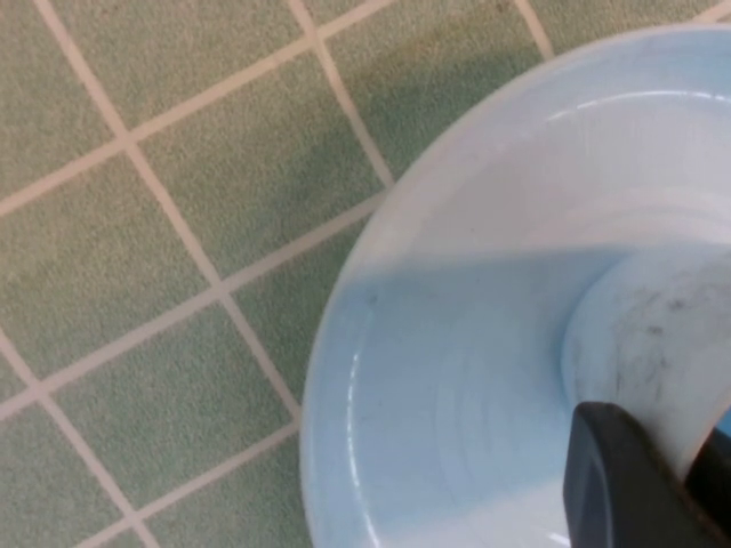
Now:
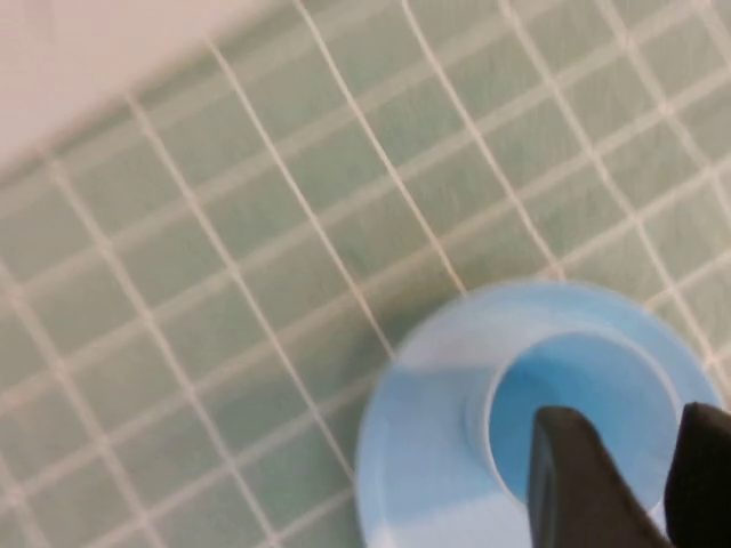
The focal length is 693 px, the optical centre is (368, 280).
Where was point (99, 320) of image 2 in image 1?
out of view
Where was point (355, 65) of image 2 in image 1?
out of view
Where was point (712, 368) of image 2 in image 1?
out of view
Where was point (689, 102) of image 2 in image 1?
out of view
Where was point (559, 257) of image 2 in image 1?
out of view
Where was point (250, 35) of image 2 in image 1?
out of view
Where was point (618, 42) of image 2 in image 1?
out of view
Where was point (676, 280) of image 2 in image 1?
out of view
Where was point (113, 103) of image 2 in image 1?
out of view
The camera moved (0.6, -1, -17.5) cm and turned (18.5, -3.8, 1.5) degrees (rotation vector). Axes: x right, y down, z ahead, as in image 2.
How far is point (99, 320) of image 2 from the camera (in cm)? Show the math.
Same point in image 1: out of view, so can't triangulate
Estimated depth ≈ 36.4 cm
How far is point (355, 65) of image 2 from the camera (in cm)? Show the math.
Same point in image 1: out of view, so can't triangulate
Estimated depth ≈ 38.0 cm
